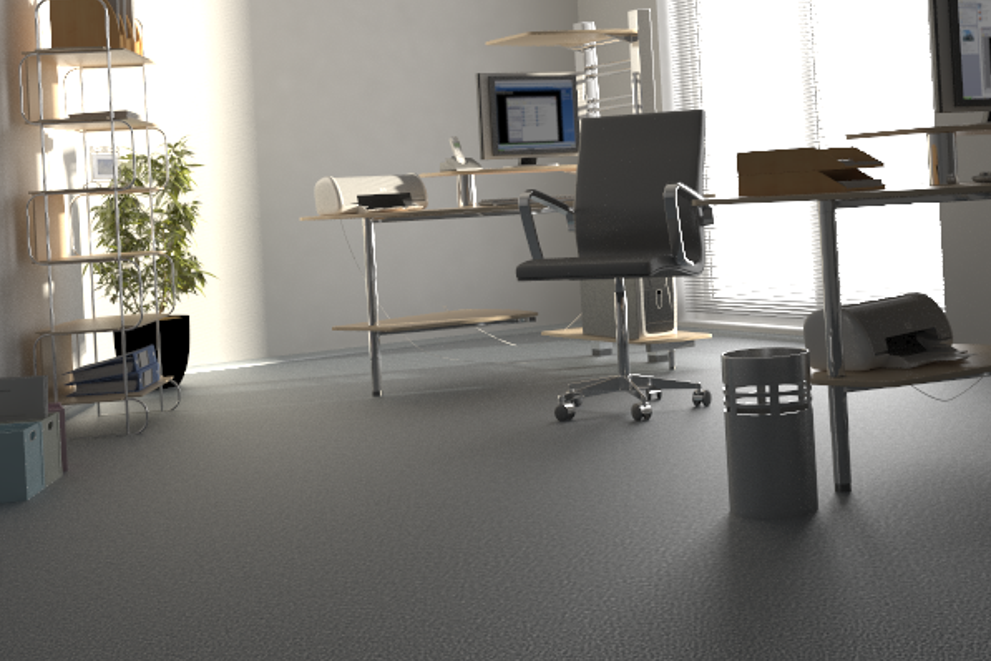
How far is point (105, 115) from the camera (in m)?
5.596
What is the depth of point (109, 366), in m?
5.449
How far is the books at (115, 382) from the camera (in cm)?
550.0
